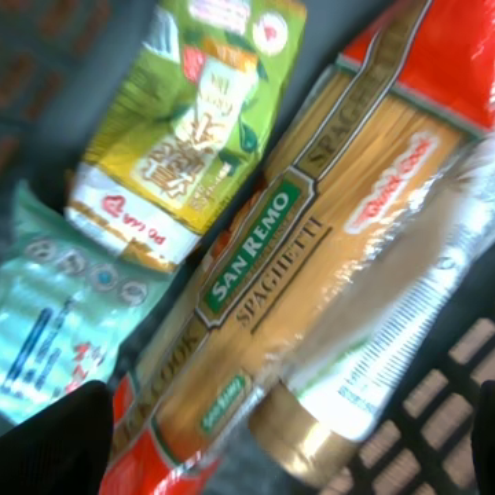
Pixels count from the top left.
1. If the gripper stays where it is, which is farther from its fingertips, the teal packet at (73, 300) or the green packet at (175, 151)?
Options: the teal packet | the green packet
the teal packet
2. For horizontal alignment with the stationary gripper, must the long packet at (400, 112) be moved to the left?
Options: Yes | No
Yes
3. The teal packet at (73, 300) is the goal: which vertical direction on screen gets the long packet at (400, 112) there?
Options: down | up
down
